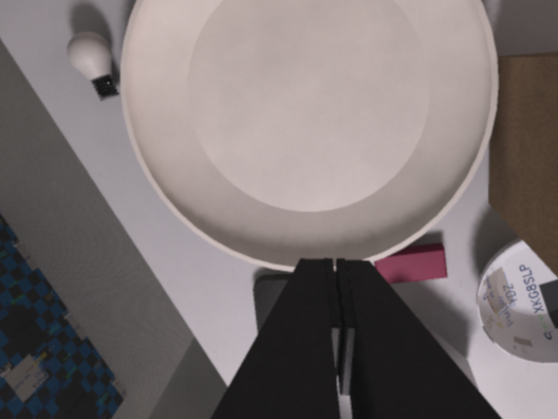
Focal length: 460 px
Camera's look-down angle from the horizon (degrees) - 69°
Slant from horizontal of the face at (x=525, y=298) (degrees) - 0°
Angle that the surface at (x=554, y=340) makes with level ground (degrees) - 51°
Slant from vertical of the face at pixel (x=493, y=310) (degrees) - 45°
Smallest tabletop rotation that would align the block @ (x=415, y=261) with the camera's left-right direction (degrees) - 11°
